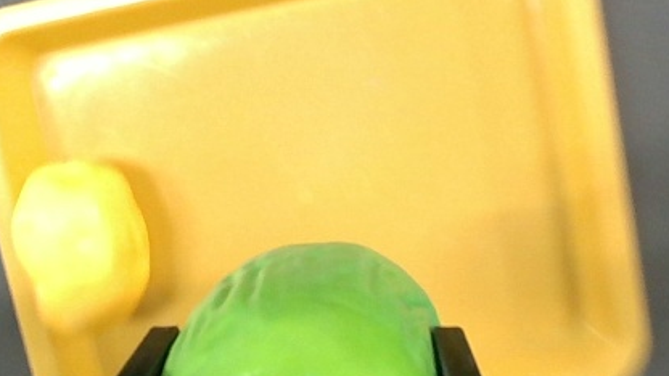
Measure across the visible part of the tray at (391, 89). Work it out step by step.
Real span ≈ 32.1 cm
Edge pixels: (4, 261), (619, 138)
Apparent span = √((619 − 4)² + (261 − 138)²) = 627 px
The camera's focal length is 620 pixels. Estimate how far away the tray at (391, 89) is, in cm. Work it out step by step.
Distance from the camera = focal length × real span / apparent span = 620 × 32.1 / 627 = 31.7 cm
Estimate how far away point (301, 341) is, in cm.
13.2
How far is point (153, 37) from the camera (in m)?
0.346
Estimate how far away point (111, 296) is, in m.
0.313
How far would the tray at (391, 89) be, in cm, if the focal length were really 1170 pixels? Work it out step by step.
Distance from the camera = focal length × real span / apparent span = 1170 × 32.1 / 627 = 59.9 cm
